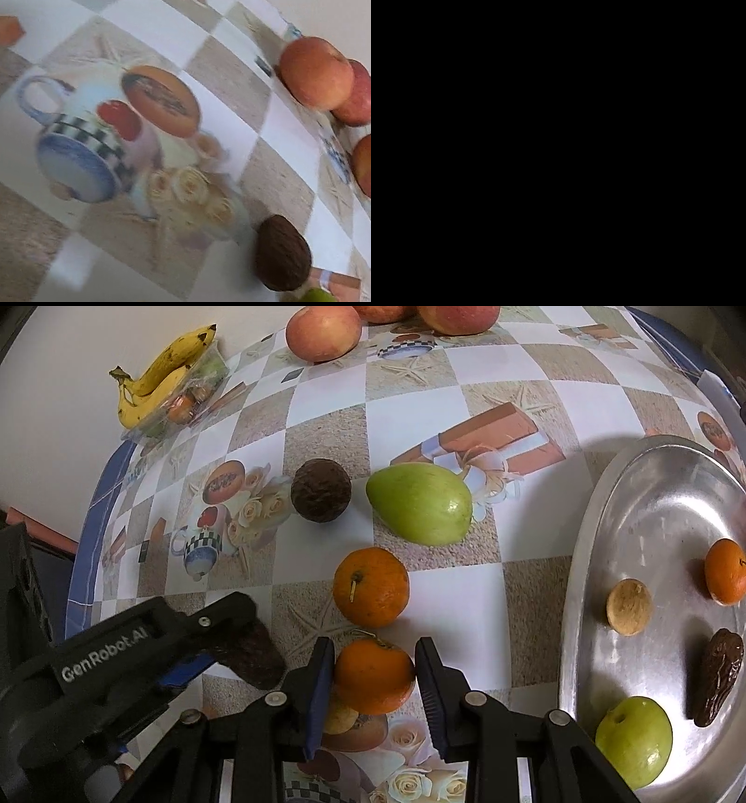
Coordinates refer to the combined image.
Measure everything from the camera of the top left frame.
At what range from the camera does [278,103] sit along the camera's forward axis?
247 millimetres

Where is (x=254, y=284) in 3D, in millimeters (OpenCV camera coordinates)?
(44, 77, 166)

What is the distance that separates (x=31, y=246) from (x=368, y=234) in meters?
0.309

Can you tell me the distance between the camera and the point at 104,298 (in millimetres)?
116

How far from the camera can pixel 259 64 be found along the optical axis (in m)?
0.263

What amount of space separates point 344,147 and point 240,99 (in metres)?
0.176

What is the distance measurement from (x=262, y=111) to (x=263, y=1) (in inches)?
8.55

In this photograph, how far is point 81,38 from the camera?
0.551 feet

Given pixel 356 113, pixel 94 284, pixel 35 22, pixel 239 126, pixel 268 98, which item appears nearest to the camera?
pixel 94 284

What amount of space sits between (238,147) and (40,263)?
138 mm

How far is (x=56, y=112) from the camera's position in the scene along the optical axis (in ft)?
0.461

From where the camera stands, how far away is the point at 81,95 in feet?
0.498

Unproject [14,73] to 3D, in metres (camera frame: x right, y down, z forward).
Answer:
(-0.084, -0.046, 0.137)

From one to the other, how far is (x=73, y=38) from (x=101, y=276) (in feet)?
0.443

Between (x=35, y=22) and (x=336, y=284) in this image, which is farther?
(x=336, y=284)

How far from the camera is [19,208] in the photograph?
113 millimetres

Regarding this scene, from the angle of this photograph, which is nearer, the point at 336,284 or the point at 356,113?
the point at 336,284

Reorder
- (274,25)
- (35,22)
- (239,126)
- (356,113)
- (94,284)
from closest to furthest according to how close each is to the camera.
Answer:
(94,284) → (35,22) → (239,126) → (356,113) → (274,25)

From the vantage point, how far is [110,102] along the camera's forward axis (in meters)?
0.159

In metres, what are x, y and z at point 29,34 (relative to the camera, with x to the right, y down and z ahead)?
(-0.083, -0.073, 0.151)

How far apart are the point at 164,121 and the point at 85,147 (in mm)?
51

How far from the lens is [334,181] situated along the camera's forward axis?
25.6 centimetres

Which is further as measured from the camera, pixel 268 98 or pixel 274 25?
pixel 274 25
